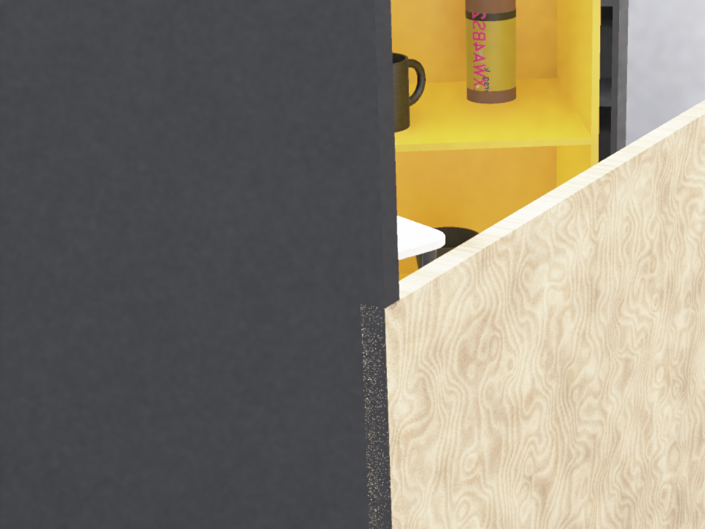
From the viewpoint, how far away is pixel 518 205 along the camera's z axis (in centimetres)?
205.3

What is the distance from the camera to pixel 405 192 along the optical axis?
2.046 m

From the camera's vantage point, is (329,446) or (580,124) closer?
(329,446)

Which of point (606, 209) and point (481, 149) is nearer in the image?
point (606, 209)

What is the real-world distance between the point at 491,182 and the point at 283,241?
0.919m

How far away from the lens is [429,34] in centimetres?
197.9

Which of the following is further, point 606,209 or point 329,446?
point 606,209

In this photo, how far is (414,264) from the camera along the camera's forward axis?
2078 mm

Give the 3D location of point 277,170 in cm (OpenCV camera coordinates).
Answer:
(-5.3, -6.6, 114.0)

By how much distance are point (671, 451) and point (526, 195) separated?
0.487 meters

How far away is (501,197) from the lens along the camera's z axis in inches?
80.67

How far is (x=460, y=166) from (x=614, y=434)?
0.595m

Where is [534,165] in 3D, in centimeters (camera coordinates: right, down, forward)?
(22.9, -12.5, 203.5)

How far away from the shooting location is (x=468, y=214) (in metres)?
2.056

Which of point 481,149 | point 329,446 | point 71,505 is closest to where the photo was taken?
point 329,446

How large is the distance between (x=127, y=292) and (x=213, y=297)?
0.281ft

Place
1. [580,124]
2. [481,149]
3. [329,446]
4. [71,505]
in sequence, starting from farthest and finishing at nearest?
1. [481,149]
2. [580,124]
3. [71,505]
4. [329,446]

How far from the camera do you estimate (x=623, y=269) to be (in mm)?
1482

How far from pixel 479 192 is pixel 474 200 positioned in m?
0.012

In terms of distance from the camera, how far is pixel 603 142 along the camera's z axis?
380.8 cm

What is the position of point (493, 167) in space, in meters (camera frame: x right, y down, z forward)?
(0.178, -0.123, 2.036)

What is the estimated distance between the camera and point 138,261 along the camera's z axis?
1241 mm

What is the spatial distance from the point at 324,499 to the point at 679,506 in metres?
0.630
